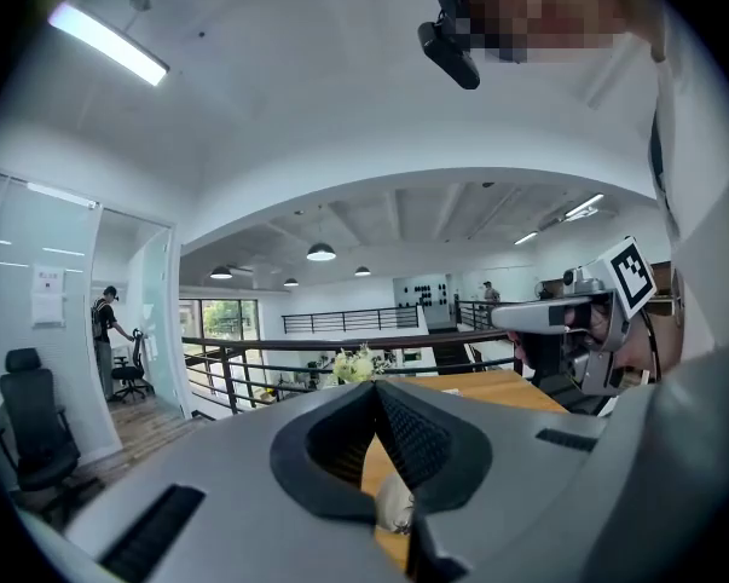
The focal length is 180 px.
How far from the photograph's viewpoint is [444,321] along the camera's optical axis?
24.924 feet

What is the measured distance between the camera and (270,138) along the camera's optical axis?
1.48 meters

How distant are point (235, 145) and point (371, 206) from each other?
331.9cm

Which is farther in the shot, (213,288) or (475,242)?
(475,242)

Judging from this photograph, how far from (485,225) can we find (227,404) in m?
7.21

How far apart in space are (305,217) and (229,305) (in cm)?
442.6

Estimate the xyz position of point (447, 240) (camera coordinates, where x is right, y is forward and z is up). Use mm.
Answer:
(3222, 6547, 2005)

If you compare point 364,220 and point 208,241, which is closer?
point 208,241

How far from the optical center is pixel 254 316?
22.515ft

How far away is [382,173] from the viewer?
1.20m

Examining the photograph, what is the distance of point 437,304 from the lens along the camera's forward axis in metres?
7.70

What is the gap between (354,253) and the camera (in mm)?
7088

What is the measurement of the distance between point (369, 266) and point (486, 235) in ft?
15.18

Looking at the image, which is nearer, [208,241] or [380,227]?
[208,241]

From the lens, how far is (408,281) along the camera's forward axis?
7874 millimetres

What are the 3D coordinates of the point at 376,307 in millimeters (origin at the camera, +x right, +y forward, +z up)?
(483, 7225, -653)

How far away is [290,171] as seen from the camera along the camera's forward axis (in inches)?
54.63

